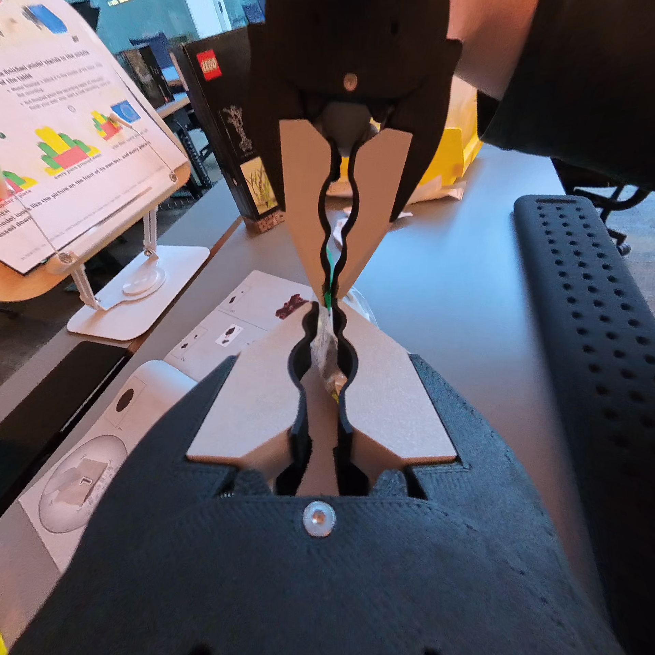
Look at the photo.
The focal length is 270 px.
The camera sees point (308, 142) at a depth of 13.2 cm.
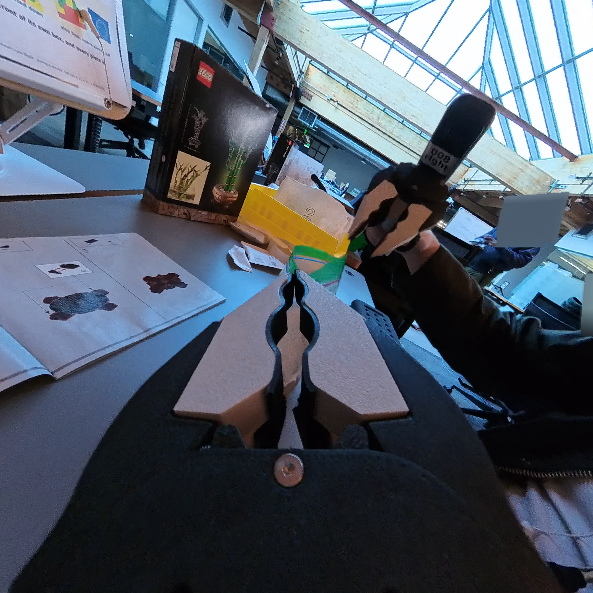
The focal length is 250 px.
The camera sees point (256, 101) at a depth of 46.7 cm.
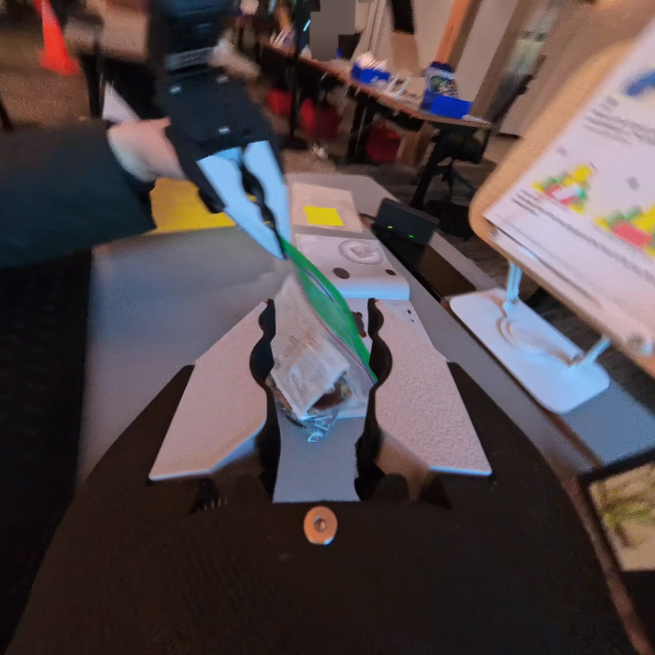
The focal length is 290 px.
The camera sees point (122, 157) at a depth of 27.9 cm.
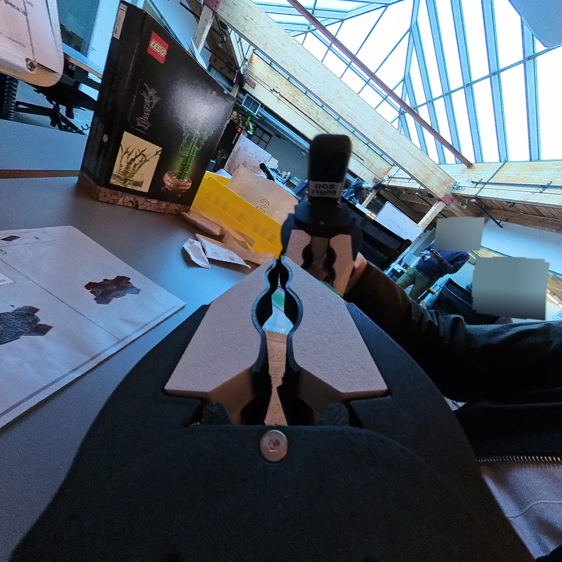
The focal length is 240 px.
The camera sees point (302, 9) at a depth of 460.5 cm.
